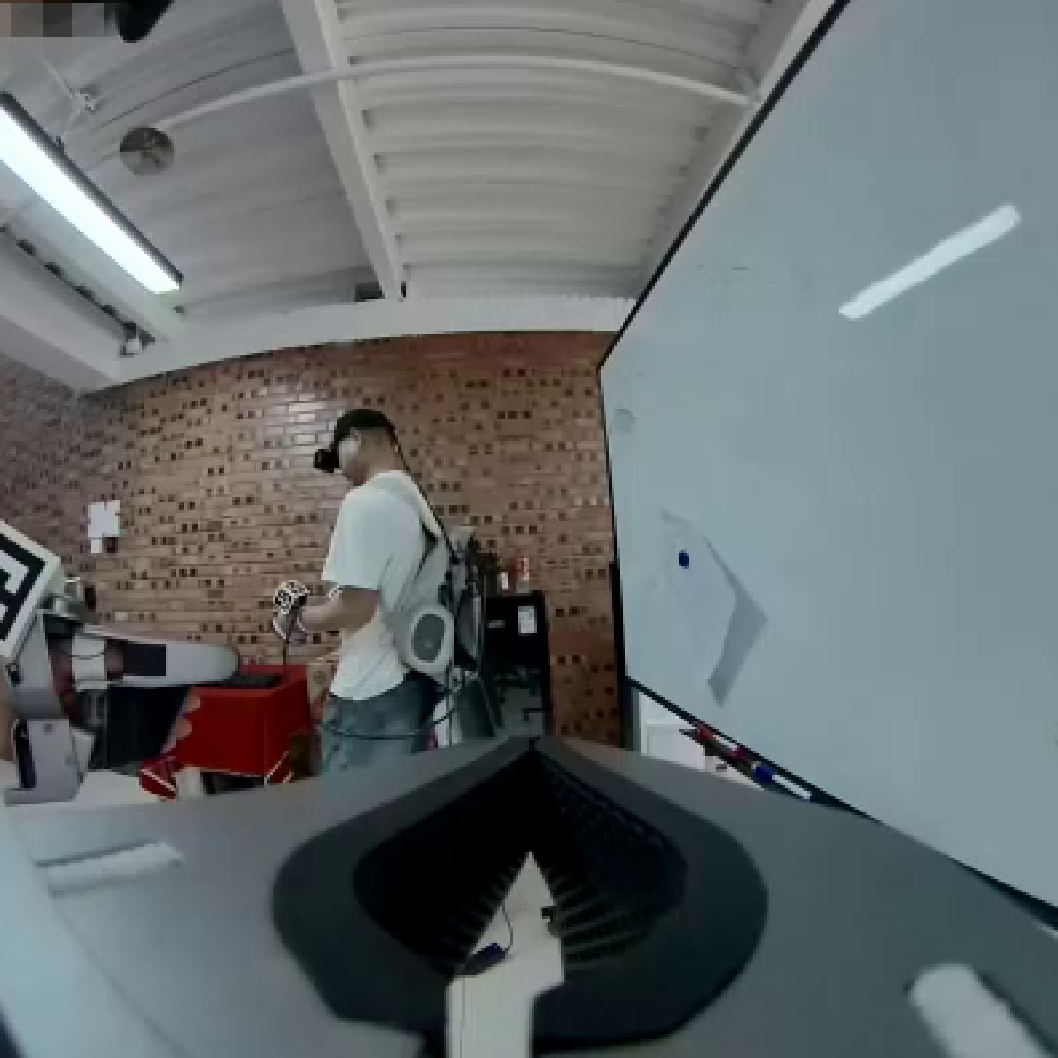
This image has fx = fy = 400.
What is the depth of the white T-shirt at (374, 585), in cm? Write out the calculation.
Real span ≈ 19.7 cm
Edge pixels: (325, 577), (404, 590)
Apparent span = √((404 - 325)² + (590 - 577)²) = 80 px
Depth = focal length × real span / apparent span = 400 × 19.7 / 80 = 98.5 cm
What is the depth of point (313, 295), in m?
1.743
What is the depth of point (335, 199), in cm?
125.6
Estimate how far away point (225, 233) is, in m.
1.243
